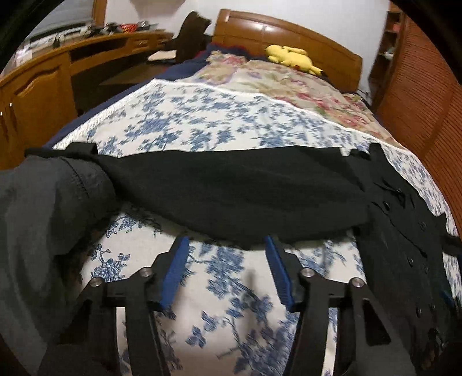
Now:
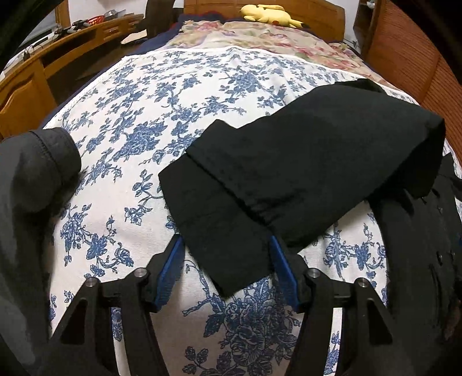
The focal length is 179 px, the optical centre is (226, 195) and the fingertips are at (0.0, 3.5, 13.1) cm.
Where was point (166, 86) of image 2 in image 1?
[201, 135]
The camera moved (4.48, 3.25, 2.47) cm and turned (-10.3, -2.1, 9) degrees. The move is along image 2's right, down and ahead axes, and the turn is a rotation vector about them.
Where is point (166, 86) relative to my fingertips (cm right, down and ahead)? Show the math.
Match in image 1: (201, 135)
Lens distortion: too large to triangulate
Depth ≈ 23.7 cm
Right of the camera ≈ -9.7 cm
Down from the camera ≈ -17.3 cm
From the fingertips = (right, down, depth) - fingertips = (-9.7, -17.3, 23.7) - (0.0, 3.5, 13.1) = (-9.7, -20.8, 10.6) cm
Between the fingers? no
